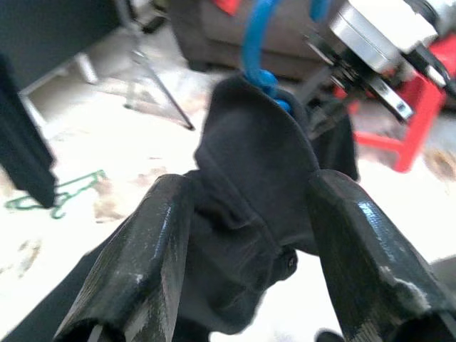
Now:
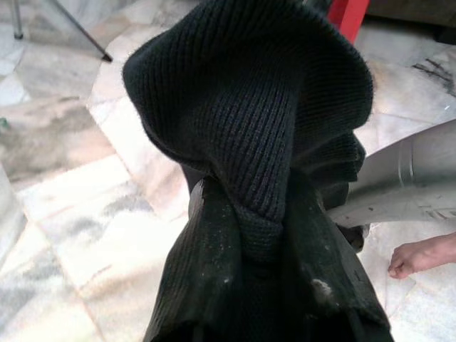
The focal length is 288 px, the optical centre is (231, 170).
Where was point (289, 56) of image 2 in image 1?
moved
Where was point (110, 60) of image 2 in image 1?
[191, 128]
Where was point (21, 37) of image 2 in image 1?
[129, 106]
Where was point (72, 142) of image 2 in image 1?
hidden
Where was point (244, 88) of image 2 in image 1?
moved
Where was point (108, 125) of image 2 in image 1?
hidden
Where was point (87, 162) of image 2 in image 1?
hidden
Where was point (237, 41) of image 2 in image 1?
moved
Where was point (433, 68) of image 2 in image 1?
out of view
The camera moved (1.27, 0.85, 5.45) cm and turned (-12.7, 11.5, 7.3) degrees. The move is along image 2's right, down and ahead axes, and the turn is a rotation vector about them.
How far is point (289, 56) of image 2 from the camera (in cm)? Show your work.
In image 1: it moved, so can't triangulate
Estimated depth ≈ 6.5 cm
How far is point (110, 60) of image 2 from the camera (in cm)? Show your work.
In image 1: (191, 128)
Lens distortion: small
Without the rotation = (191, 128) rotated by (12.7, -11.5, -7.3) degrees = (115, 65)
Shift in x = 115 − 110 = 5 px, too small to triangulate
Estimated depth ≈ 110.7 cm
